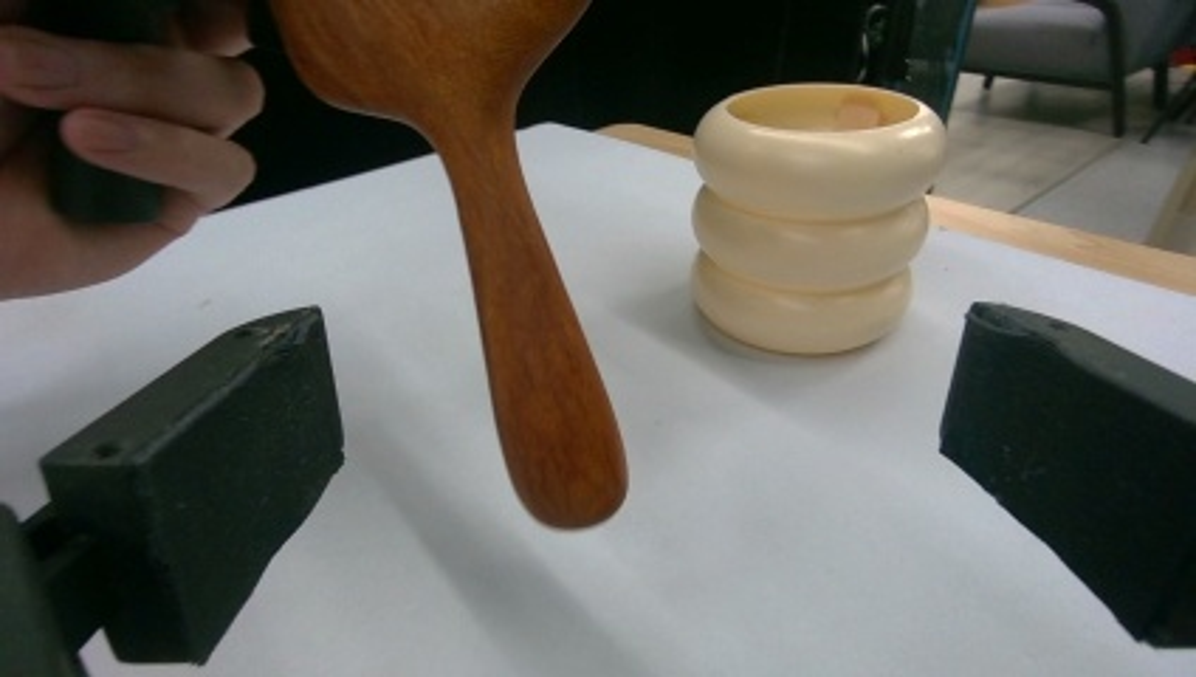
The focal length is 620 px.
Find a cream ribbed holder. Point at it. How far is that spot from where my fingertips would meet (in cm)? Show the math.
Where the fingertips would meet: at (645, 373), depth ≈ 11.2 cm
Cream ribbed holder: at (819, 156), depth ≈ 22.6 cm
Forward = object depth - fingertip depth = 22.6 - 11.2 = 11.4 cm
Right of the fingertips ≈ 7.3 cm
Down from the fingertips ≈ -7.4 cm
Total distance = √(forward² + right² + down²) = √(11.4² + 7.3² + (-7.4)²) = 15.4 cm
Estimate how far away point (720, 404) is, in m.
0.255
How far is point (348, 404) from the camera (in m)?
0.269
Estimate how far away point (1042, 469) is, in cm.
7.6
